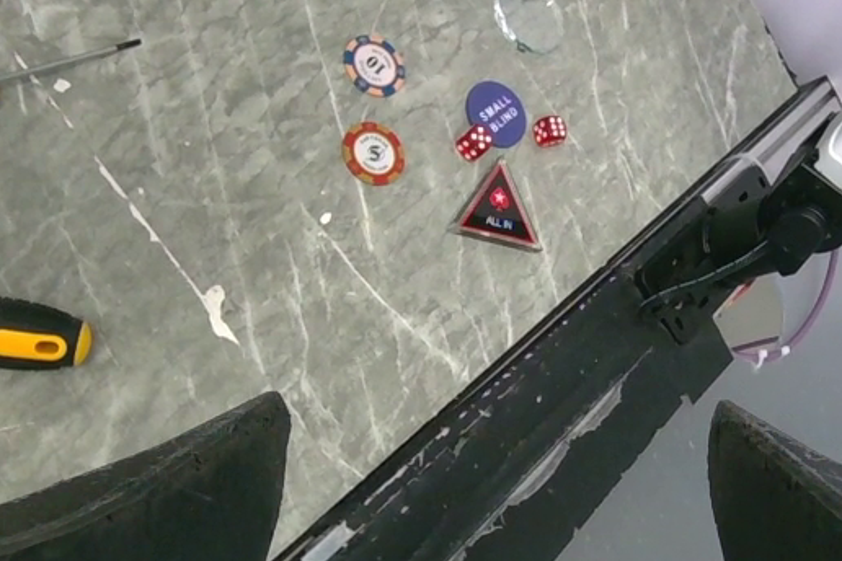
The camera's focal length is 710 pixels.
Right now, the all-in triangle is thirty-three centimetres from the gripper tips.
